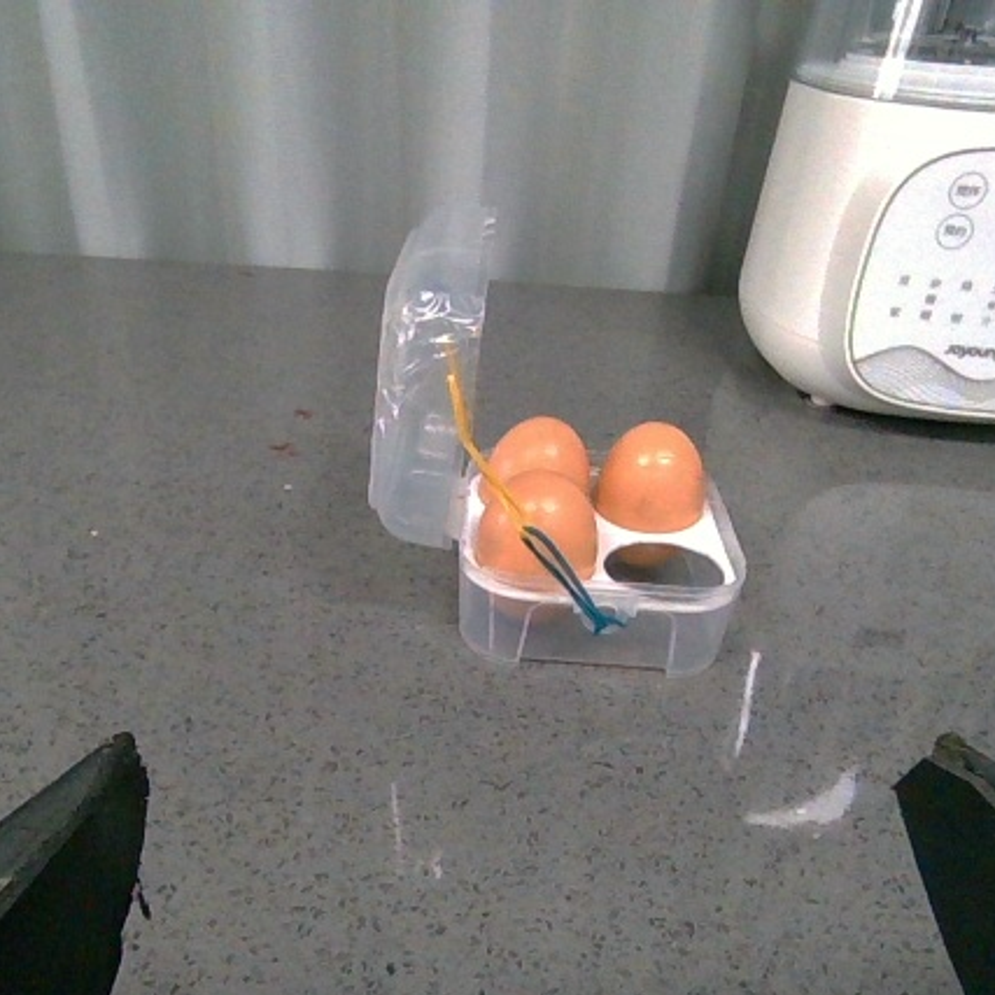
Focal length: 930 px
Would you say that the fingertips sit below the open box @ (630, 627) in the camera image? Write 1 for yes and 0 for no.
1.
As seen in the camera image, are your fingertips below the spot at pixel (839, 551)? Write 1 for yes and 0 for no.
1.
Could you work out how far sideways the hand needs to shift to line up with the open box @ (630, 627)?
Taken left-right from the claw, the open box @ (630, 627) is located 5.6 cm right.
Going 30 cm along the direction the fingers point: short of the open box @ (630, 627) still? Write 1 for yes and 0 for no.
0
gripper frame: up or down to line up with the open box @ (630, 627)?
For pointing at the open box @ (630, 627), the required vertical shift in gripper coordinates is down.
